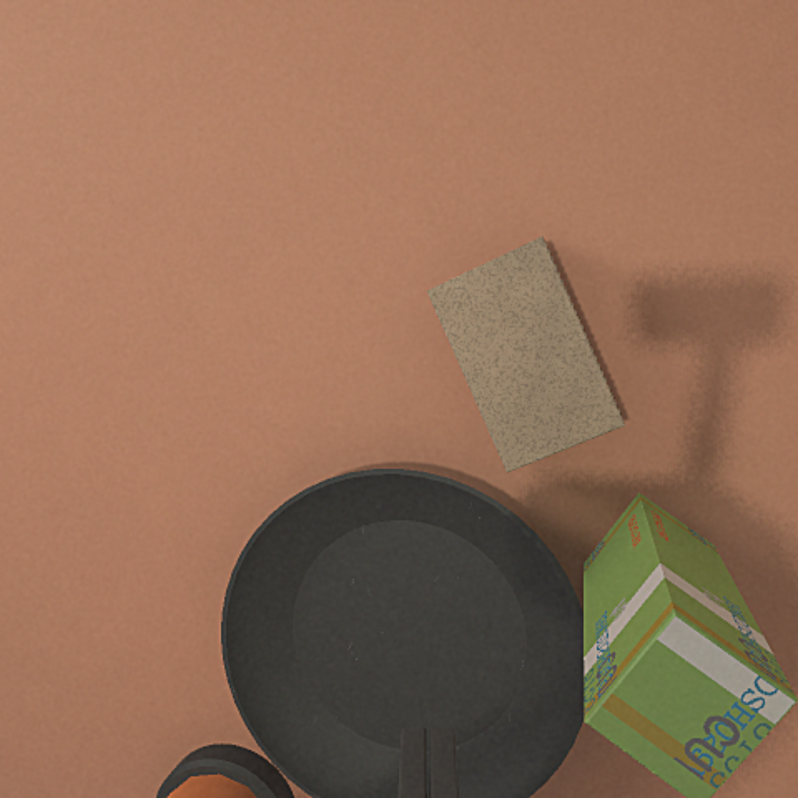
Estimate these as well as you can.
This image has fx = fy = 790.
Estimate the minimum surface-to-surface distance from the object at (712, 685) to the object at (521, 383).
Approximately 1.6 inches.
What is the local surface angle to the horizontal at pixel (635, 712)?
Approximately 0 degrees.
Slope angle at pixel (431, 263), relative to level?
Approximately 0 degrees.
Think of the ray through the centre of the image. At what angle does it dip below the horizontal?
Approximately 75 degrees.
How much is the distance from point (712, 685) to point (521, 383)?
Approximately 6.9 inches.
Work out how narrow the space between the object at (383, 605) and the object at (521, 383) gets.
Approximately 0.7 inches.
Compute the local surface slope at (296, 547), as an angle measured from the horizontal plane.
Approximately 30 degrees.
